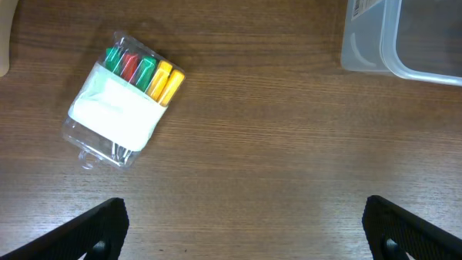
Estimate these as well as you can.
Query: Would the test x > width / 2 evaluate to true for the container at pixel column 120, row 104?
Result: No
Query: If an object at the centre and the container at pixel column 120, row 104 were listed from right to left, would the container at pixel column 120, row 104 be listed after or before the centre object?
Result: After
